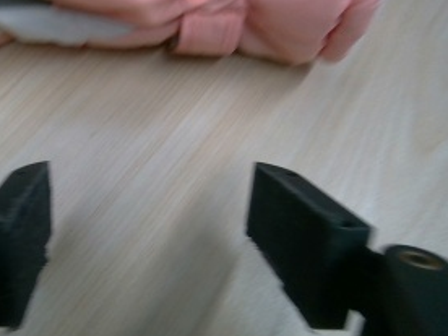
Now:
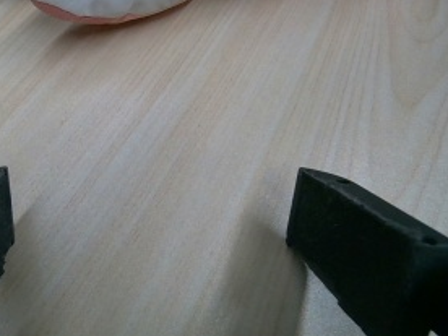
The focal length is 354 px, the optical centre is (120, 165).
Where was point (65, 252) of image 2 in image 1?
[89, 258]
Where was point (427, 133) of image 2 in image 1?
[438, 180]
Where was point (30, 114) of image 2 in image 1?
[64, 122]
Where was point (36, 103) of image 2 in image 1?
[71, 111]
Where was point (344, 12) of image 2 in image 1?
[377, 46]
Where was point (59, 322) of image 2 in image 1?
[79, 321]
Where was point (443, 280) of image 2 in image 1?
on the gripper
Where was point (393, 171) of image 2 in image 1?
[399, 213]
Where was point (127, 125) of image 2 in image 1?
[154, 143]
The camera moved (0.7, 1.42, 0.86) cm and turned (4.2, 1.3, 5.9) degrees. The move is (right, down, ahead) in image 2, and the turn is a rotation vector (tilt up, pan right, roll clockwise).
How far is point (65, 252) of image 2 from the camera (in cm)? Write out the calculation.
Match in image 1: (89, 258)
Lens distortion: small
Corrected for the turn = (89, 258) rotated by (-4.2, -1.3, -5.9) degrees = (91, 290)
Shift in y = 290 - 252 = 38 px
Pixels from centre = 290 - 165 = 125 px
Depth = (focal length * move down - pixels from centre * move ahead) / shift = (354 * 1.42 - 125 * 0.86) / 38 = (502.68 - 107.5) / 38 = 395.18 / 38 = 10.4 cm
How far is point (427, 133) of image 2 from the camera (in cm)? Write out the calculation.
Match in image 1: (438, 180)
Lens distortion: small
Corrected for the turn = (438, 180) rotated by (-4.2, -1.3, -5.9) degrees = (426, 174)
Shift in y = 174 - 133 = 41 px
Pixels from centre = 174 - 165 = 9 px
Depth = (focal length * move down - pixels from centre * move ahead) / shift = (354 * 1.42 - 9 * 0.86) / 41 = (502.68 - 7.74) / 41 = 494.94 / 41 = 12.1 cm
